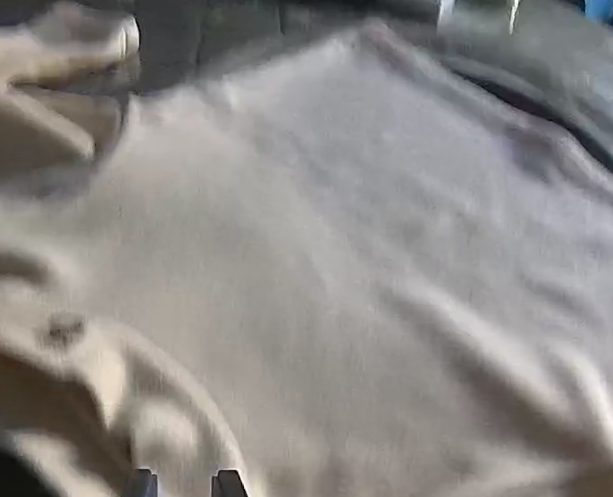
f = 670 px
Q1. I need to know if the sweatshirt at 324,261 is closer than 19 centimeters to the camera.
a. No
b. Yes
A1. a

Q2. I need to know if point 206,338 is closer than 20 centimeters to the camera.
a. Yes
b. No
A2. b

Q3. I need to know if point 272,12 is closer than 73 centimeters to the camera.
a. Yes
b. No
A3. a

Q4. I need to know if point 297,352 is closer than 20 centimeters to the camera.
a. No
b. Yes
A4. a

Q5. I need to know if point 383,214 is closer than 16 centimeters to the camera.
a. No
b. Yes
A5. a

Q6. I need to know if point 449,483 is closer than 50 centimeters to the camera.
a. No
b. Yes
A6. b

